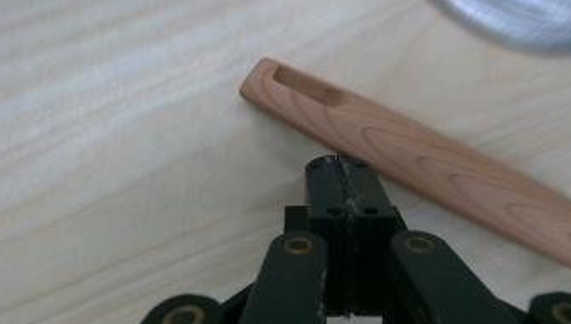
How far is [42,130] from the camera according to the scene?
12.0 centimetres

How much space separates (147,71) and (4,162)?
54mm

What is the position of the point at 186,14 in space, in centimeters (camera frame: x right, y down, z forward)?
(-3.1, -4.7, 11.8)

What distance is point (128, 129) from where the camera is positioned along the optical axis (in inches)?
4.80

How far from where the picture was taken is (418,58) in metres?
0.13

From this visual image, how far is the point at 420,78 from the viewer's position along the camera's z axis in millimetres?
131

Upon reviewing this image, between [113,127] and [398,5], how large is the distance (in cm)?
10.6

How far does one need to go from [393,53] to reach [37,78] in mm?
117

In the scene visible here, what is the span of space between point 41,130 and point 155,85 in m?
0.04

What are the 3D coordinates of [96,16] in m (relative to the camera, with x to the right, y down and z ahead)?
(-0.058, -0.045, 0.115)

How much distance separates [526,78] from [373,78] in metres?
0.06

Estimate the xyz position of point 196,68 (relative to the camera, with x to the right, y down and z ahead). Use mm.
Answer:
(-29, -30, 121)

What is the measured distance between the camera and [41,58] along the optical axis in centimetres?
11.5

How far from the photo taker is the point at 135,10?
116 millimetres

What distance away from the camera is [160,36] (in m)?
0.12

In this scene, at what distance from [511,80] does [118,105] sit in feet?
0.46

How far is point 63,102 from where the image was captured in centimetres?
11.8

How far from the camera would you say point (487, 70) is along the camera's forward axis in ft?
0.43
